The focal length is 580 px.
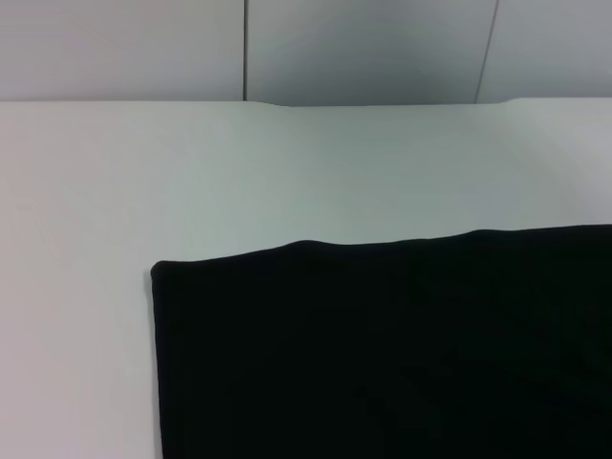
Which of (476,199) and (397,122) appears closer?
(476,199)

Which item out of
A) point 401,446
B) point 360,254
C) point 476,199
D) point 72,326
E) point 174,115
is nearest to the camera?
point 401,446

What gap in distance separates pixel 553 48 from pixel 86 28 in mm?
614

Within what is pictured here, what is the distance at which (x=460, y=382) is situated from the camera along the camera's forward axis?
1.130 feet

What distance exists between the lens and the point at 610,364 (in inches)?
14.40

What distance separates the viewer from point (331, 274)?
42.7 centimetres

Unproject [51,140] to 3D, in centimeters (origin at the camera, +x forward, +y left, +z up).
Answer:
(60.2, 25.4, 9.5)

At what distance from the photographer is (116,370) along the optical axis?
337 mm

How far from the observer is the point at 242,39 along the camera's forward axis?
2.332 feet

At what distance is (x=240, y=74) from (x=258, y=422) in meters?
0.521

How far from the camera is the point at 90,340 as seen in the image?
357mm

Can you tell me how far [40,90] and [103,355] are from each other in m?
0.456

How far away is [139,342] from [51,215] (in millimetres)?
178

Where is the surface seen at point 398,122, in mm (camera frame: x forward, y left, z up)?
(719, -121, 135)

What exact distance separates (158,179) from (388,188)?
0.218 meters

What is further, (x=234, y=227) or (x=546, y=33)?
(x=546, y=33)

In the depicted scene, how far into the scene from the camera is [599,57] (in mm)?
844

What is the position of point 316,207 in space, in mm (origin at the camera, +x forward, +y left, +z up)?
(519, -16, 22)

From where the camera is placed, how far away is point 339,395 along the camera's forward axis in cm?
32.9

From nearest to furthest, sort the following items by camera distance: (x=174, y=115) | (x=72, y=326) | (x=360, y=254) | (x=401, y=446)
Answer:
(x=401, y=446)
(x=72, y=326)
(x=360, y=254)
(x=174, y=115)

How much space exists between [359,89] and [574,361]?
50.5cm

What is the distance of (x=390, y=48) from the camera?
762 mm

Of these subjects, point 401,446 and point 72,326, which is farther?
point 72,326
